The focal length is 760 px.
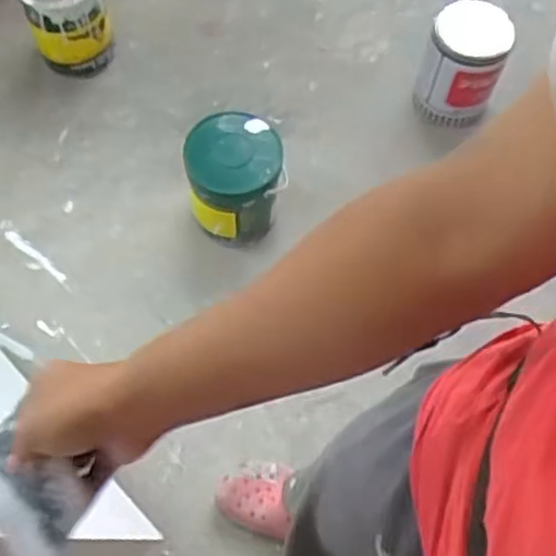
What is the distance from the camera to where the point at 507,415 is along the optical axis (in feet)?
1.268

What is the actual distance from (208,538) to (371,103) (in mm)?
1018

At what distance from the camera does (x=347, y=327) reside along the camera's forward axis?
0.422m

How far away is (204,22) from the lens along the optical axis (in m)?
1.783

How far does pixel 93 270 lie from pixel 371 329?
117.5 cm

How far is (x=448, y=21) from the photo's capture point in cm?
148.9

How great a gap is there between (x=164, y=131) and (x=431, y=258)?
1.359m

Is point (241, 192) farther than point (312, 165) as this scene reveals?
No

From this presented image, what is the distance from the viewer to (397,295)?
15.84 inches

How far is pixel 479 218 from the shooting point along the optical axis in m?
0.358

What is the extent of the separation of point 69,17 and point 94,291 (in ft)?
1.913

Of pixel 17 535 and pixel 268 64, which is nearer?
pixel 17 535

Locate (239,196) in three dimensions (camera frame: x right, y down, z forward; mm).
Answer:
(-69, -145, 1351)

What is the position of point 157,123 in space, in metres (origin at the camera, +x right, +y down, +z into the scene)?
(-0.268, -0.343, 1.677)

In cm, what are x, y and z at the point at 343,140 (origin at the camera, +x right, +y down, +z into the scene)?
(15.0, -31.3, 171.2)

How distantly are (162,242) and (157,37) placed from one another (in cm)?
57.5

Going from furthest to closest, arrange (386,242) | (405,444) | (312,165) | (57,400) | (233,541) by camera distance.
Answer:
(312,165)
(233,541)
(405,444)
(57,400)
(386,242)

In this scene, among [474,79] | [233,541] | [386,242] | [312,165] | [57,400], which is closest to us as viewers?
[386,242]

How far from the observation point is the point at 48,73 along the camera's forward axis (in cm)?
171.4

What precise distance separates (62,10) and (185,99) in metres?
0.324

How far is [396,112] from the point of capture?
1.733 m

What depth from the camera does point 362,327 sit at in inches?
16.49

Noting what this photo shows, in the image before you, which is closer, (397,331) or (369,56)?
(397,331)
